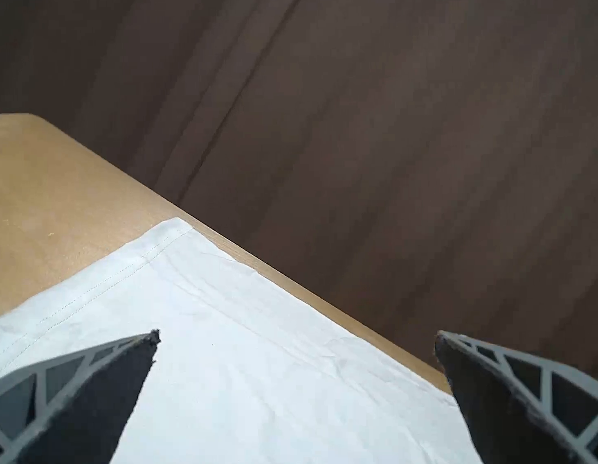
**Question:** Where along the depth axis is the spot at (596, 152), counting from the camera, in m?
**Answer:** Close to 0.909 meters.

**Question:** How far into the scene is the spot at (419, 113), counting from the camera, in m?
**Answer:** About 0.916 meters.

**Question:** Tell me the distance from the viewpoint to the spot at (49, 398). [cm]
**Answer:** Close to 7.5 centimeters.

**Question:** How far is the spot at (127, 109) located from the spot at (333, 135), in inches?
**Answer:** Around 20.5 inches, point to point.

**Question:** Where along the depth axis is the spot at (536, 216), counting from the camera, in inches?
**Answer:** It's 37.6 inches away.

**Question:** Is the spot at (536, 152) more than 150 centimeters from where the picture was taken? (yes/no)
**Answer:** No.

